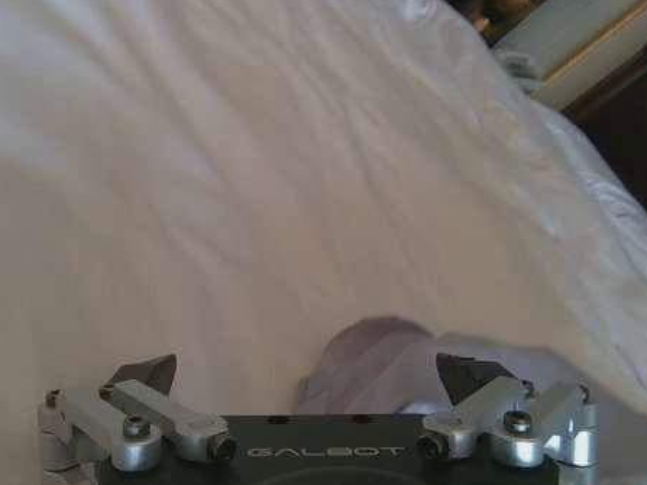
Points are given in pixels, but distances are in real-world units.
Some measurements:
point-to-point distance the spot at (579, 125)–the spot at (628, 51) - 33.6 cm
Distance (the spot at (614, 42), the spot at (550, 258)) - 184.8 cm
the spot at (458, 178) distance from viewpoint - 72.9 cm
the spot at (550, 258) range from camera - 80.3 cm
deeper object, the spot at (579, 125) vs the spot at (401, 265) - The spot at (579, 125)
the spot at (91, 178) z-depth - 25.8 cm
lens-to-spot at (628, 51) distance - 221.6 cm
